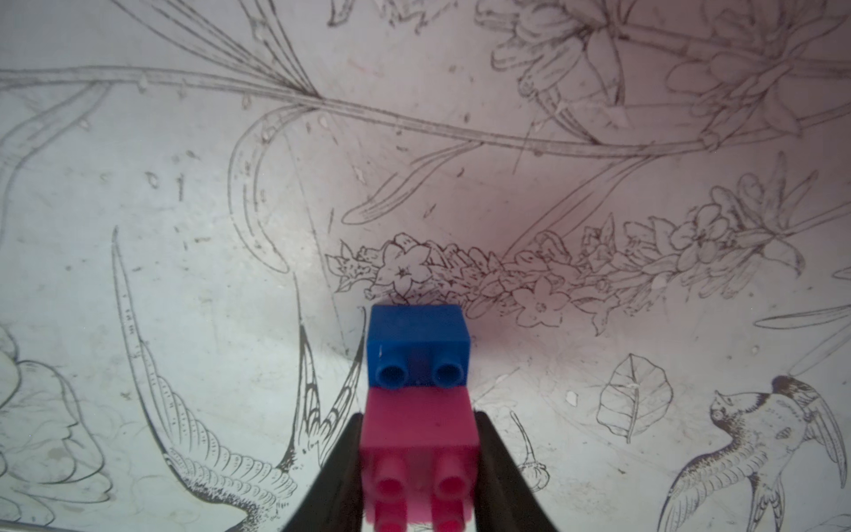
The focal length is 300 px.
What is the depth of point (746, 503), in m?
0.16
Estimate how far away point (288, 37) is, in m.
0.08
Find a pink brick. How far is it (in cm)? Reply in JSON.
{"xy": [418, 431], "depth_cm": 8.0}
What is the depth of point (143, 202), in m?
0.09
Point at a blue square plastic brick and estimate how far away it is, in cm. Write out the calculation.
Pixel: (418, 340)
Endpoints: (367, 347), (469, 346)
Size in the image = √((469 − 367)² + (347 − 346)²) = 102 px
True size ≈ 3.0 cm
Distance from the camera = focal length × true size / size in the image = 300 × 3.0 / 102 = 8.8 cm
